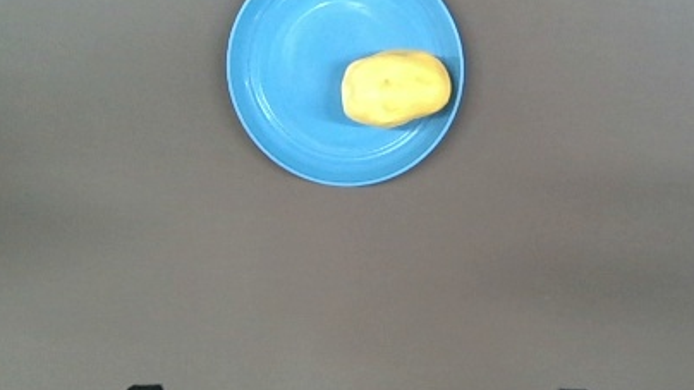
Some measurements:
Operator: From a fixed spot the same distance from both, which of the plate near (289,73) or the potato would need more zoom to fill the frame?
a) the plate
b) the potato
Robot: b
Operator: With only a small cloth at hand, which would be easier to cover completely, the potato or the plate near (289,73)?
a) the plate
b) the potato
Robot: b
